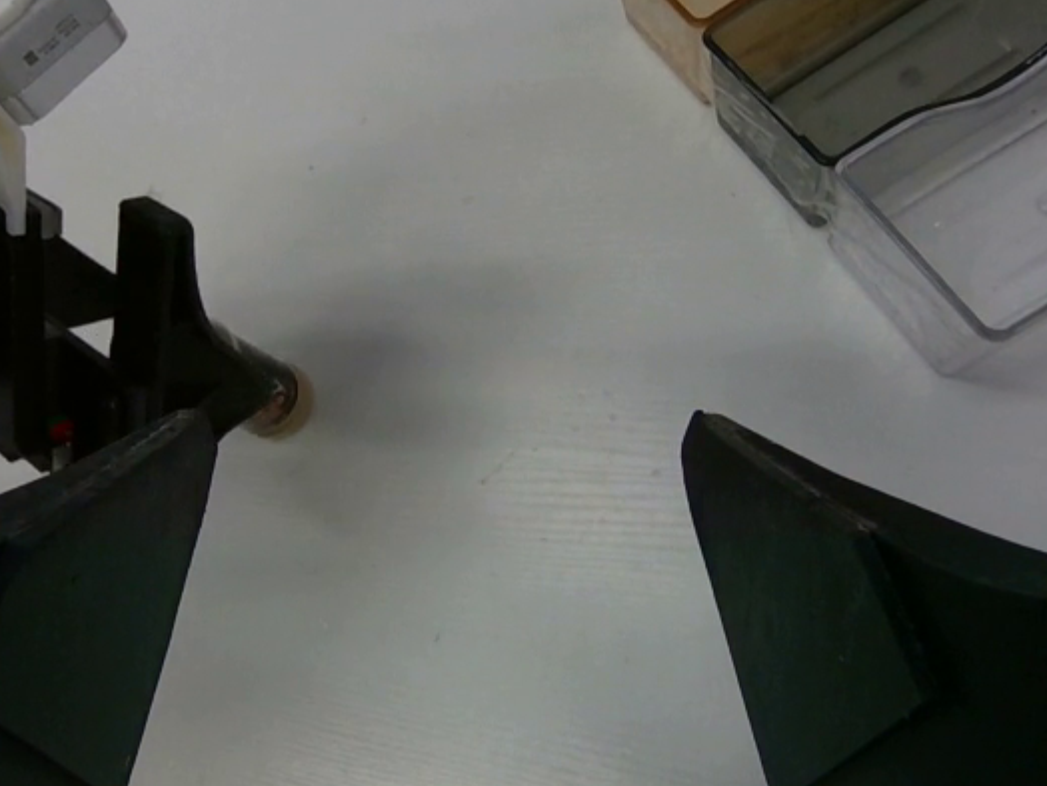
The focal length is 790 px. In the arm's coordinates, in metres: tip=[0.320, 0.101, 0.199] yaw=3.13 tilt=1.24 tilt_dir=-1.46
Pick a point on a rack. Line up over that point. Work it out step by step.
Rack: at (930, 141)
Spot straight below the gripper: (605, 530)
Gap right in the picture: about 0.141 m
Gap up in the picture: about 0.140 m
Picture right, in the arm's axes = (cos(yaw), sin(yaw)) = (cos(3.13), sin(3.13)) = (-1.000, 0.012)
Picture up, in the arm's axes = (-sin(yaw), cos(yaw)) = (-0.012, -1.000)
Move = gap right * picture right + gap up * picture up = 0.141 * (-1.000, 0.012) + 0.140 * (-0.012, -1.000) = (-0.143, -0.138) m
Target = tip + move = (0.320, 0.101) + (-0.143, -0.138) = (0.177, -0.037) m
Length of the move = sqrt((-0.143)^2 + (-0.138)^2) = 0.199 m
Lined up before the move (within 0.02 m)? 0.199 >= 0.02, so no
